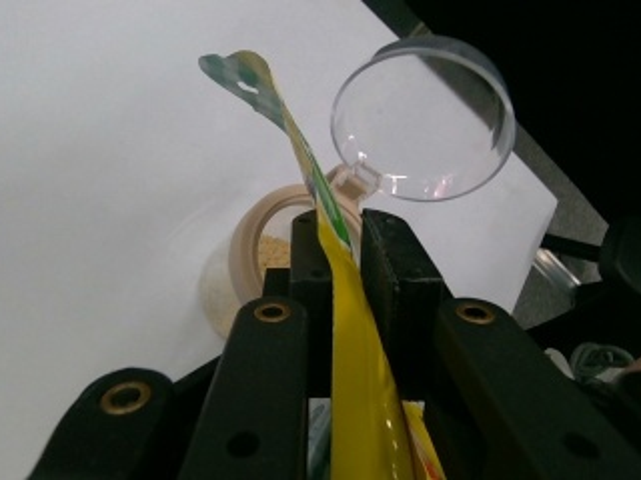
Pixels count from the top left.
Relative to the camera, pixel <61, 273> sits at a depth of 9.6 in.
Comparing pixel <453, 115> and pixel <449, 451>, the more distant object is pixel <453, 115>.
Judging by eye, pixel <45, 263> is 9.5 in from the camera.
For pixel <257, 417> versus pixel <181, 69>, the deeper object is pixel <181, 69>.
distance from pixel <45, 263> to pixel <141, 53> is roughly 6.3 in
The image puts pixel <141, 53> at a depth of 11.9 in.
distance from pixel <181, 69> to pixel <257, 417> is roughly 12.3 in
